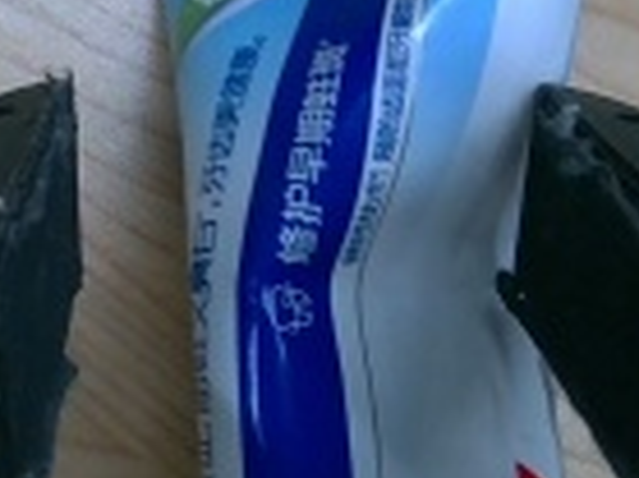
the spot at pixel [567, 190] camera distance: 8.8 centimetres
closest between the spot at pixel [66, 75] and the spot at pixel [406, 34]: the spot at pixel [406, 34]
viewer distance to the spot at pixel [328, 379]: 9.6 centimetres
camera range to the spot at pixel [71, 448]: 11.9 centimetres
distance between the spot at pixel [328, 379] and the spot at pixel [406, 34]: 3.4 centimetres
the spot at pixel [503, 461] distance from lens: 10.7 centimetres
